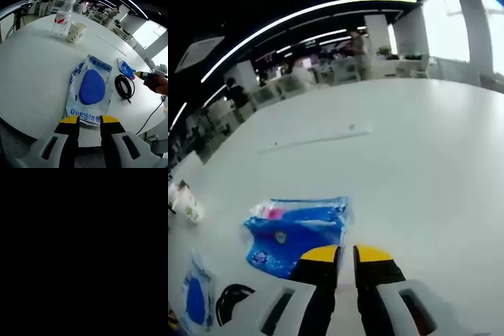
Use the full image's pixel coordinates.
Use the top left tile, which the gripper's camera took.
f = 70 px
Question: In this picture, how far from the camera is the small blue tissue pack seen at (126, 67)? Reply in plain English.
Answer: 0.351 m from the camera.

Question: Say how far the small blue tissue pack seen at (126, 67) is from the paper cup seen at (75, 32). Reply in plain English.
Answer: I'd say 0.314 m.

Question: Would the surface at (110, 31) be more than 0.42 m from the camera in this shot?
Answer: yes

